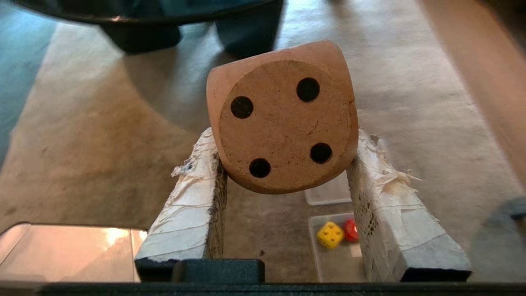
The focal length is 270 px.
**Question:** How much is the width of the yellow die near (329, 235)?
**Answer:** To fit around the yellow die near (329, 235), the fingers should spread 55 mm.

